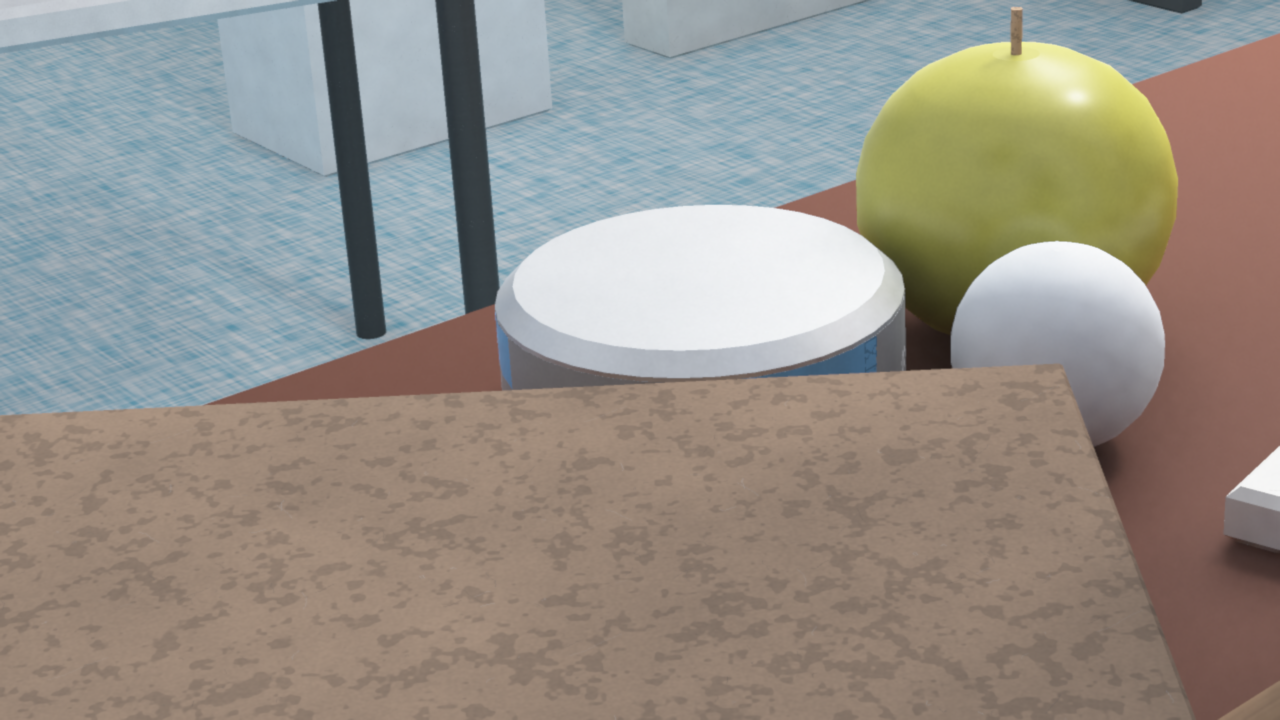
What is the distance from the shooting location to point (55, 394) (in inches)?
82.26

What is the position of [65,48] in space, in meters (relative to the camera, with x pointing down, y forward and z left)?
(-0.407, 3.063, 0.750)

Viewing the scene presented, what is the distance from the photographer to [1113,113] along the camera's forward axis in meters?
0.497

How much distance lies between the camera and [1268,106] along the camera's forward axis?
66.3cm

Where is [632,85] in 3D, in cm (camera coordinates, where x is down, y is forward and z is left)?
(-32.7, 279.1, 0.9)

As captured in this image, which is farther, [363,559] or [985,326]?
[985,326]

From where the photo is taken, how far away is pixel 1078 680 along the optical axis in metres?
0.315

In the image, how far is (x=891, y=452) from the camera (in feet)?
1.242

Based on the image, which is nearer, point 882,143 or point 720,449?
point 720,449

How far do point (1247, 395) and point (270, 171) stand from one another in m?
2.169

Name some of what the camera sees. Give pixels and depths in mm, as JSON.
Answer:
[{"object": "ball", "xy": [1068, 328], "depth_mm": 454}]

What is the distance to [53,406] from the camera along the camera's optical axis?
206.7 centimetres

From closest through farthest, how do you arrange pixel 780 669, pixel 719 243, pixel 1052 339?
pixel 780 669
pixel 1052 339
pixel 719 243

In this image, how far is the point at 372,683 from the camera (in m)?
0.325

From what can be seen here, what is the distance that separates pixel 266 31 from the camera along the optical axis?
2.562 metres

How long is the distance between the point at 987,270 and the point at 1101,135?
0.145 feet

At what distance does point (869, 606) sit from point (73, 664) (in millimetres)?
114

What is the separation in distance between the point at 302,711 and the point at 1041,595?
106 millimetres
